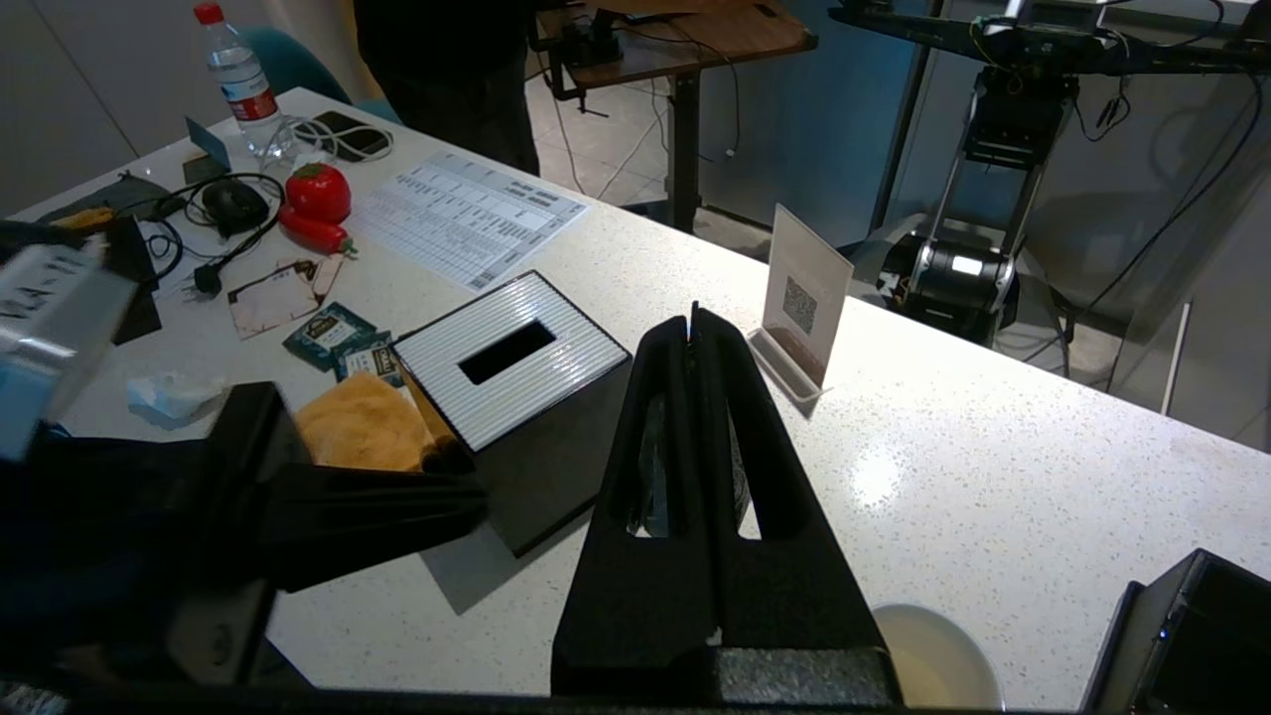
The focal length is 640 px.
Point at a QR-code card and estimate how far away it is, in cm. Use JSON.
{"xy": [333, 329], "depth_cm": 71.9}
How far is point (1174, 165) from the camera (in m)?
1.361
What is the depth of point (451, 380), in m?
0.458
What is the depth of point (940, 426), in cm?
58.8
